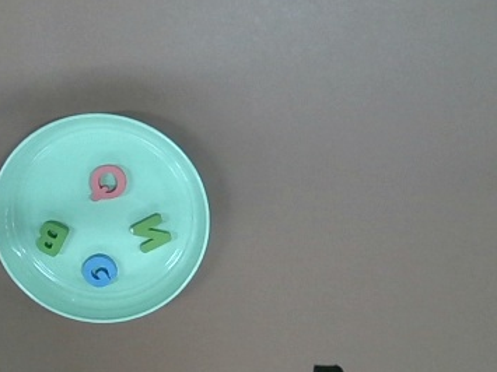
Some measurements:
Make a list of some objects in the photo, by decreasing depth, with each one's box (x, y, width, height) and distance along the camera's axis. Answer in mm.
1. green letter: [36, 221, 34, 36]; 512 mm
2. green letter: [130, 213, 42, 40]; 507 mm
3. pink letter: [90, 165, 37, 36]; 504 mm

